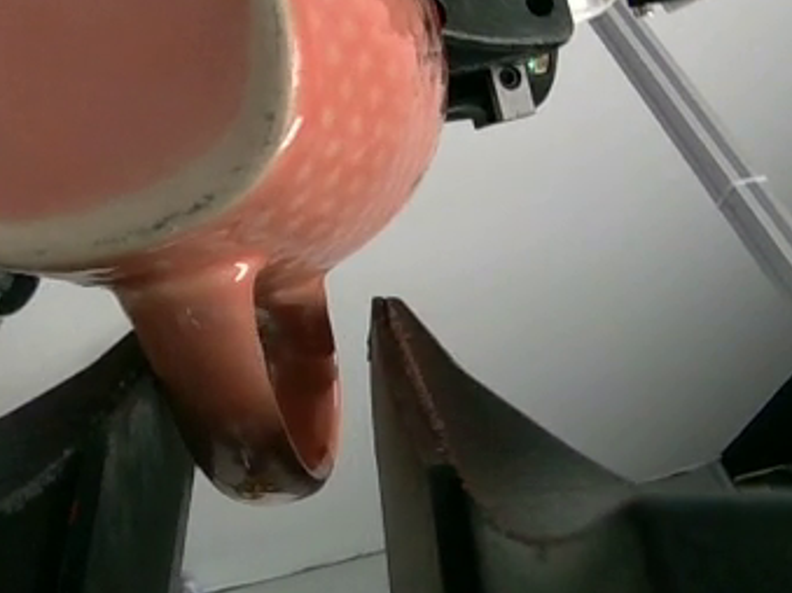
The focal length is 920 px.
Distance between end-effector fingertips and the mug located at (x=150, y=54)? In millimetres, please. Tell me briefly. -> Close to 71 mm.
